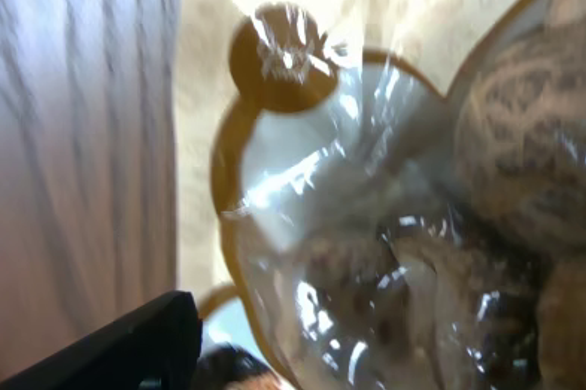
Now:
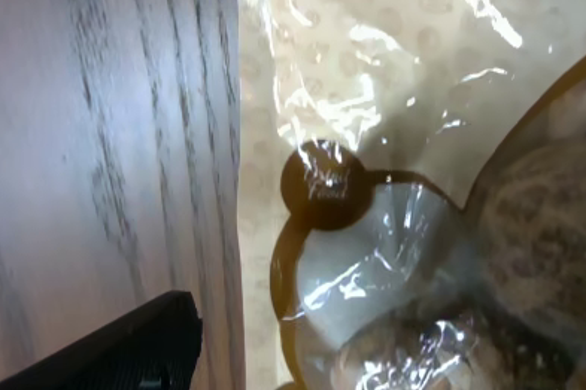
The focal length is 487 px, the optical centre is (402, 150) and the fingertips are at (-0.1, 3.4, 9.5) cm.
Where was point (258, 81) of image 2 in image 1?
out of view
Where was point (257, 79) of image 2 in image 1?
out of view
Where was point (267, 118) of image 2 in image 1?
out of view
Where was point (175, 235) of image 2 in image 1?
[84, 101]
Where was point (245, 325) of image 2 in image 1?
[178, 218]
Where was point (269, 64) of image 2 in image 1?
out of view
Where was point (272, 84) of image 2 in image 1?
out of view
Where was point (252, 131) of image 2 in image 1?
out of view
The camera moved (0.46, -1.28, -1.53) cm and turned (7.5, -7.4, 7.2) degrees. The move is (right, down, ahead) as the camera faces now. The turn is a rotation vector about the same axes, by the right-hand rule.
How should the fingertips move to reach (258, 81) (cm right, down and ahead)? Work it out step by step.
In image 1: out of view, so can't triangulate
Depth ≈ 11.6 cm
Right of the camera = (x - centre x) * depth / focal length = (258 - 402) * 11.6 / 487 = -3.4 cm
Down from the camera = (y - centre y) * depth / focal length = (81 - 150) * 11.6 / 487 = -1.6 cm
Offset = (right, down, depth) - fingertips = (-3.4, -1.6, 11.6) - (-0.1, 3.4, 9.5) = (-3.3, -5.0, 2.1) cm
If I closed now, would that point be between the fingertips? no
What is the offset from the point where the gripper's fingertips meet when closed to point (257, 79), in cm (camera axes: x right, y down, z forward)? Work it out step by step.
In image 1: out of view, so can't triangulate
Depth ≈ 11.7 cm
Right of the camera = (x - centre x) * depth / focal length = (257 - 402) * 11.7 / 487 = -3.5 cm
Down from the camera = (y - centre y) * depth / focal length = (79 - 150) * 11.7 / 487 = -1.7 cm
Offset = (right, down, depth) - fingertips = (-3.5, -1.7, 11.7) - (-0.1, 3.4, 9.5) = (-3.4, -5.1, 2.2) cm
If I closed now, would that point be between the fingertips? no
